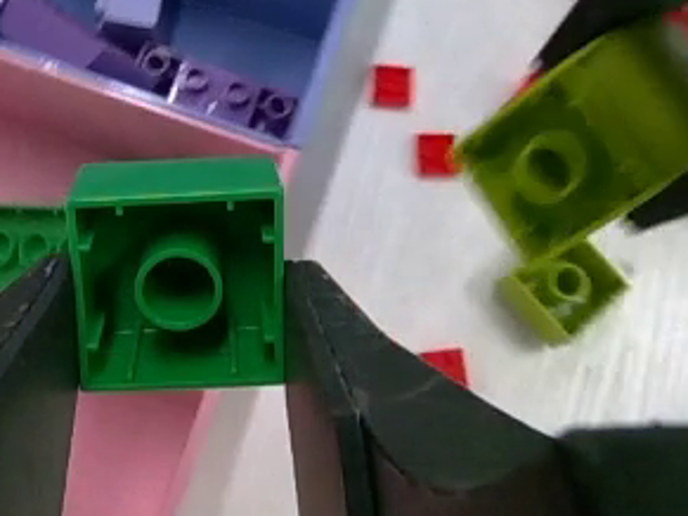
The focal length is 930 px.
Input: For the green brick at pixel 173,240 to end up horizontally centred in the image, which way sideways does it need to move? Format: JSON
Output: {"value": "right"}
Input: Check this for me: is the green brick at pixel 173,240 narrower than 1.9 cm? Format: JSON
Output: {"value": false}
